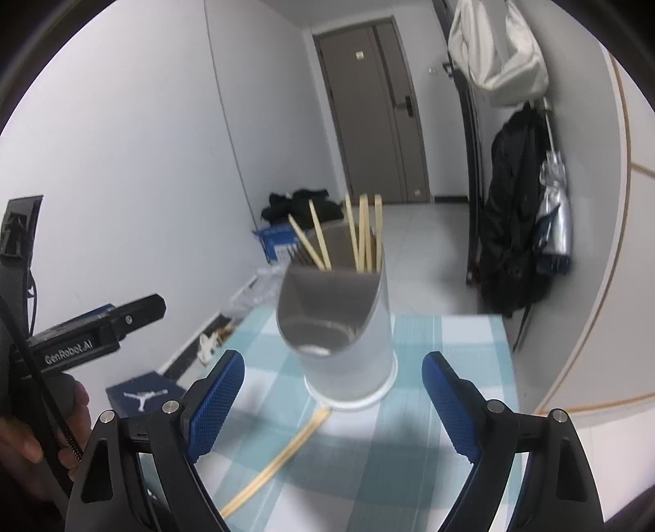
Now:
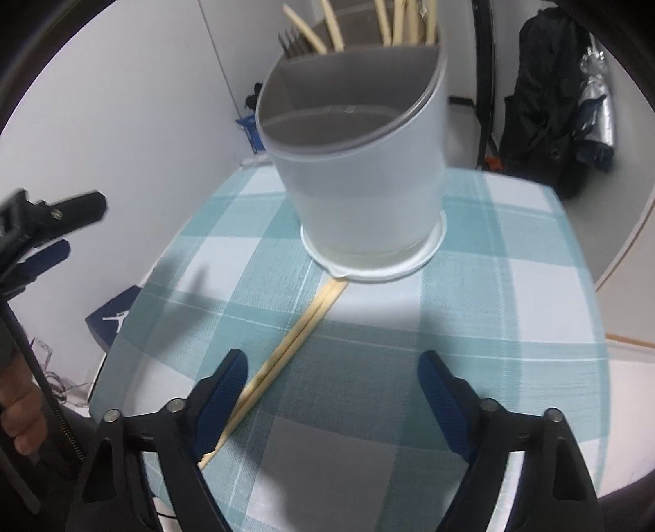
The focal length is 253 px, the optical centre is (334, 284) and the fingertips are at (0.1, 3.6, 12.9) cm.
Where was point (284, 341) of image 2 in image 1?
[291, 443]
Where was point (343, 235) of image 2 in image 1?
[327, 388]
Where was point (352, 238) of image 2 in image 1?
[332, 390]
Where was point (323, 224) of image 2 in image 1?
[317, 381]
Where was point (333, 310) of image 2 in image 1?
[321, 428]
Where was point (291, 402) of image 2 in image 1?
[294, 477]
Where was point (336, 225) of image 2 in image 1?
[323, 384]
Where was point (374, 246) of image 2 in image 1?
[348, 392]
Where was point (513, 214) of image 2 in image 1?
[457, 351]
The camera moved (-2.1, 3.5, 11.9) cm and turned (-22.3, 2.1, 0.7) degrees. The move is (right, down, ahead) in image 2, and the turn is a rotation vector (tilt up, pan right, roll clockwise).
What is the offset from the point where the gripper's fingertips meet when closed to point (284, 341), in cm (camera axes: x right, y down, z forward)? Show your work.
In image 1: (291, 443)
Lens distortion: too large to triangulate
Estimated depth ≈ 16.1 cm
Right of the camera ≈ -3.3 cm
Down from the camera ≈ 3.8 cm
From the fingertips = (right, down, depth) − fingertips = (-3.3, 3.8, 16.1) − (0.1, 3.6, 12.9) = (-3.4, 0.2, 3.2) cm
Between the fingers? no
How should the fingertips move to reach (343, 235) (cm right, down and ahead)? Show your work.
In image 1: (327, 388)
Lens distortion: too large to triangulate
Estimated depth ≈ 14.6 cm
Right of the camera = (x − centre x) × depth ÷ focal length = (343 − 334) × 14.6 ÷ 253 = 0.5 cm
Down from the camera = (y − centre y) × depth ÷ focal length = (235 − 284) × 14.6 ÷ 253 = -2.8 cm
From the fingertips = (right, down, depth) − fingertips = (0.5, -2.8, 14.6) − (0.1, 3.6, 12.9) = (0.4, -6.4, 1.7) cm
Between the fingers? no
